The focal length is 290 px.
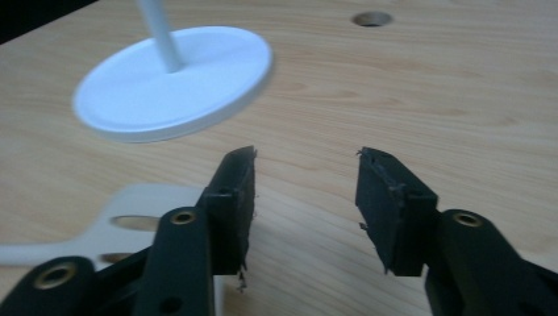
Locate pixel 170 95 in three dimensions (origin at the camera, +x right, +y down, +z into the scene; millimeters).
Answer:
(-105, -60, 277)

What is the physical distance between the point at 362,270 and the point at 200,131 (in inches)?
6.67

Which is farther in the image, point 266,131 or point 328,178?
point 266,131

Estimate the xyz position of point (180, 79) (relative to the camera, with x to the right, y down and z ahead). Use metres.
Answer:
(-0.101, -0.081, 0.295)

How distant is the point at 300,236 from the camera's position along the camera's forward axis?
0.169m

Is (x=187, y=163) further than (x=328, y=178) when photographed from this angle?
Yes

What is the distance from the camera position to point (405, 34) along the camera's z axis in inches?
12.63

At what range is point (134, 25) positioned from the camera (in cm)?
45.6

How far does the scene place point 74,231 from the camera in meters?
0.192

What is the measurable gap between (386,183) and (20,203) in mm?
266

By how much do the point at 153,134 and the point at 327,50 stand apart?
20.3 centimetres

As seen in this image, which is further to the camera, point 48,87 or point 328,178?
point 48,87

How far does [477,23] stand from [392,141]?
224mm

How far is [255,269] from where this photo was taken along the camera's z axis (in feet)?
0.522

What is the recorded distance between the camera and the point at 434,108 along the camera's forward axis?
23.1cm

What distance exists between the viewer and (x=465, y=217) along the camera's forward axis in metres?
0.069

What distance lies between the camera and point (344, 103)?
250 mm

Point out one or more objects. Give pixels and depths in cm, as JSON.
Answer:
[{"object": "white stand", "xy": [175, 82], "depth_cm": 29.2}]
